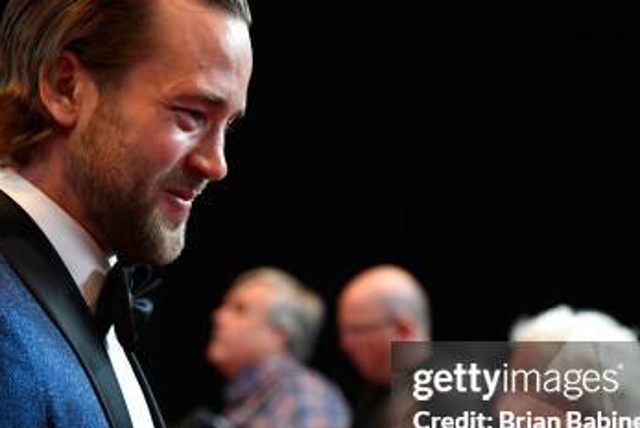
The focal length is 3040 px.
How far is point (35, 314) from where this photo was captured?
9.02 feet

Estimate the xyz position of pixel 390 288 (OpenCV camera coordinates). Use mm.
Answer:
(182, 194, 7902)

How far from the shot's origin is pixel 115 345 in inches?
122

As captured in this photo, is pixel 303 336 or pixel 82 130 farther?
pixel 303 336

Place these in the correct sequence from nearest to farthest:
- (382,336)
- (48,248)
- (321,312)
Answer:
(48,248) → (382,336) → (321,312)

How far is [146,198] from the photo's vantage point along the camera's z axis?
9.80 ft

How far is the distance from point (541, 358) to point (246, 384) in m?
4.84

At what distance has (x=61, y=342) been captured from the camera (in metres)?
2.77

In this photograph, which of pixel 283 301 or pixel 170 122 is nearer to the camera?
pixel 170 122

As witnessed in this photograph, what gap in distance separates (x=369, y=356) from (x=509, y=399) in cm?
420

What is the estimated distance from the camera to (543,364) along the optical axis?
12.8ft

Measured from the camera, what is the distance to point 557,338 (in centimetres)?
474

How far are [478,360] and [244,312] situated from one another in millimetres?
5098

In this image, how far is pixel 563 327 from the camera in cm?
502

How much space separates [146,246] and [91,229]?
0.20 ft

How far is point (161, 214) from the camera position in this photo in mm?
3023

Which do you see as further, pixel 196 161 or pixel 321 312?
pixel 321 312

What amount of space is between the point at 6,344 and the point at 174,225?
0.47 m

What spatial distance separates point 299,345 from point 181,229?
5.96 m

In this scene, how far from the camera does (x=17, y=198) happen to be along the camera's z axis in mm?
2969

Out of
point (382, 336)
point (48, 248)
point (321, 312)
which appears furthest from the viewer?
point (321, 312)

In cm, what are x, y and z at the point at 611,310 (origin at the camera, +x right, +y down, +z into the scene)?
(93, 31, 972)

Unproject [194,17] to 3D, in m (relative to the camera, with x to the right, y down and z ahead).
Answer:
(-0.12, -0.19, 3.02)
